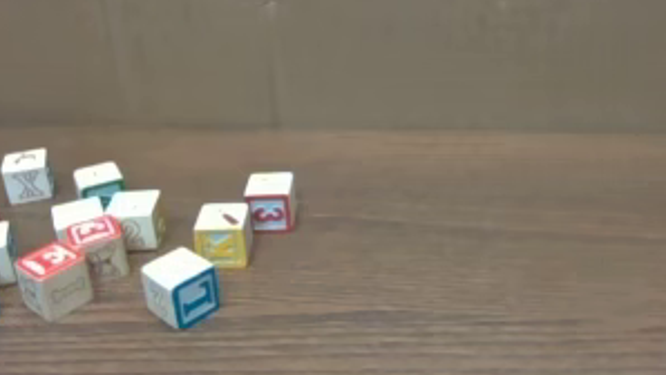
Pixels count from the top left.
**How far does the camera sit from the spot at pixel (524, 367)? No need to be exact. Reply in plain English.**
About 36 cm.

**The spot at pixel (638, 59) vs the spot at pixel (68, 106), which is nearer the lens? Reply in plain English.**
The spot at pixel (638, 59) is closest.

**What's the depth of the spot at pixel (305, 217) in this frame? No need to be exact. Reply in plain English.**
About 51 cm from the camera.

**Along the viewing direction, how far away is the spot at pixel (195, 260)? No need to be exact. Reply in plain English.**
It's 41 cm away.

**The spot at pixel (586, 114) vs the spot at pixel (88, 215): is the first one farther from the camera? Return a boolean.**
True

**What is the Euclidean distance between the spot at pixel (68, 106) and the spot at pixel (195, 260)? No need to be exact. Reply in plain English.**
About 35 cm, straight-line.

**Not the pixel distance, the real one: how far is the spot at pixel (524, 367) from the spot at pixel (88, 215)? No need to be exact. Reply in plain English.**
Looks like 28 cm.

